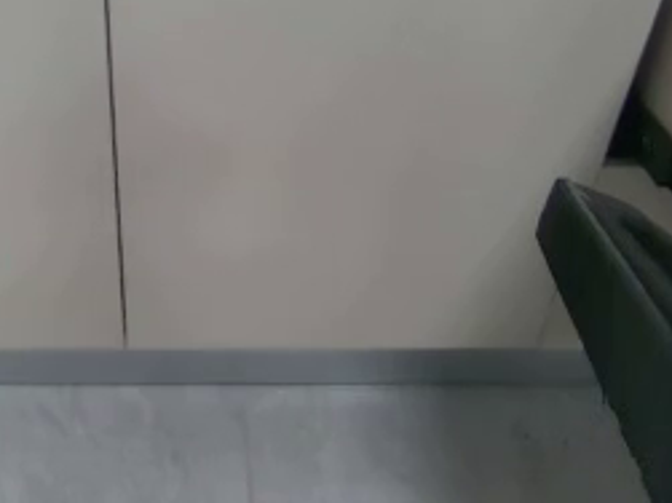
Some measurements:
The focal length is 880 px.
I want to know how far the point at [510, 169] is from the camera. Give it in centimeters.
79.8

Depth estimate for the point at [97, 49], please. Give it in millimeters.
652

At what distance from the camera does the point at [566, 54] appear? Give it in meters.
0.730

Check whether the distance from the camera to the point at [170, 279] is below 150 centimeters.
Yes.

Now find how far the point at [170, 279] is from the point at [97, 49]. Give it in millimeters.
252

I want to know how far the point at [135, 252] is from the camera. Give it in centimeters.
79.4

